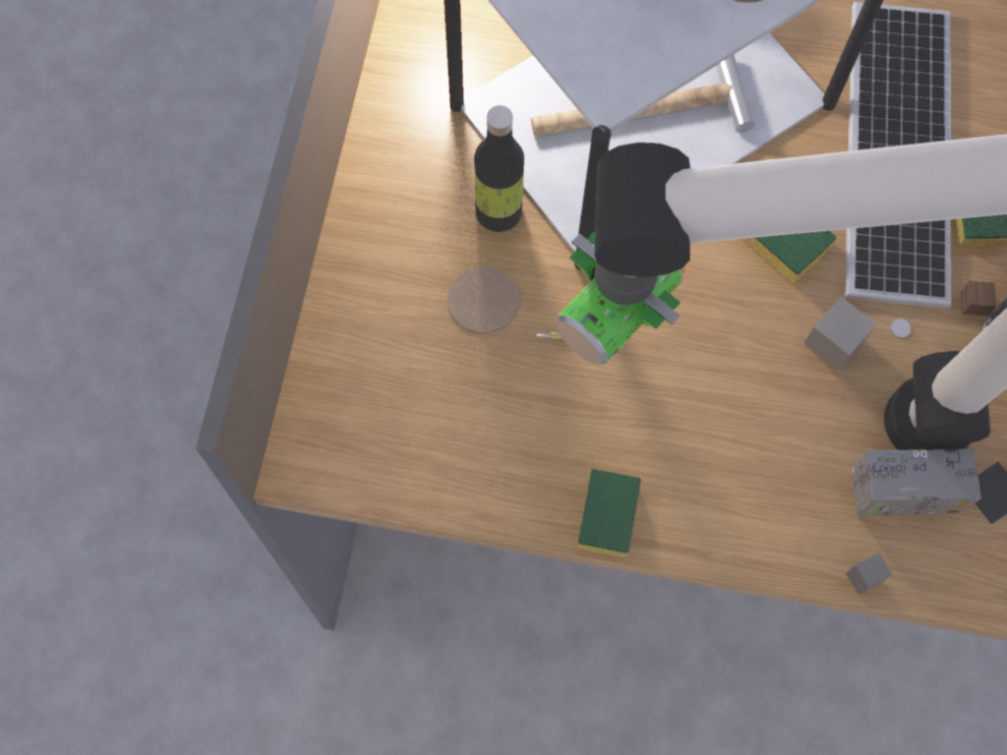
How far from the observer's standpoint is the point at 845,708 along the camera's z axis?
238.9 cm

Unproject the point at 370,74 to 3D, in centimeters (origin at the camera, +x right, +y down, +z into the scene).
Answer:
(-17.7, -40.3, 179.4)

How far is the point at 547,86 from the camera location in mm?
1779

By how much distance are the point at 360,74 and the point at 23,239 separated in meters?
1.187

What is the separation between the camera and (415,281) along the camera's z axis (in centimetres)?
169.2

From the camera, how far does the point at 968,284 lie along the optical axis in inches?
65.64

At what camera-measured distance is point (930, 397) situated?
1.521 metres

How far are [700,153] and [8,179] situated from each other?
63.02 inches

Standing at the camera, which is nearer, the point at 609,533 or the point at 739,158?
the point at 609,533

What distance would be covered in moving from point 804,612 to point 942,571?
2.942 ft

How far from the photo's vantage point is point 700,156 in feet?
5.725

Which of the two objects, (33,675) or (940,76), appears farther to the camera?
(33,675)

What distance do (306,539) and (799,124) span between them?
914mm

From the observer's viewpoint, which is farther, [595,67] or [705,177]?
[595,67]

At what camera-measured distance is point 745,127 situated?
5.727ft

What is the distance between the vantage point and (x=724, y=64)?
69.43 inches

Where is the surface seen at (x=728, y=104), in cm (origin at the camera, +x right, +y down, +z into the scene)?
(29.2, -35.5, 175.6)
